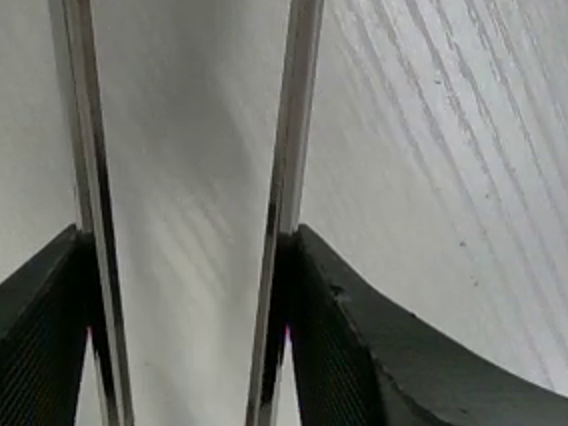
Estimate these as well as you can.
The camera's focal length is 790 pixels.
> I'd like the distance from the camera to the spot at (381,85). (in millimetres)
Looking through the camera, the spot at (381,85) is about 165mm away.
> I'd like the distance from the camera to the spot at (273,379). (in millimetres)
Looking through the camera, the spot at (273,379) is about 190mm away.
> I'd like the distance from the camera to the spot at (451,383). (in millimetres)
Looking through the camera, the spot at (451,383) is about 82mm away.
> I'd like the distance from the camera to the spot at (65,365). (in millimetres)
Looking through the camera, the spot at (65,365) is about 113mm away.
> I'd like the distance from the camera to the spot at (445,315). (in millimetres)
Looking through the camera, the spot at (445,315) is about 191mm away.
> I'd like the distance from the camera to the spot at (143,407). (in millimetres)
Looking through the camera, the spot at (143,407) is about 194mm away.
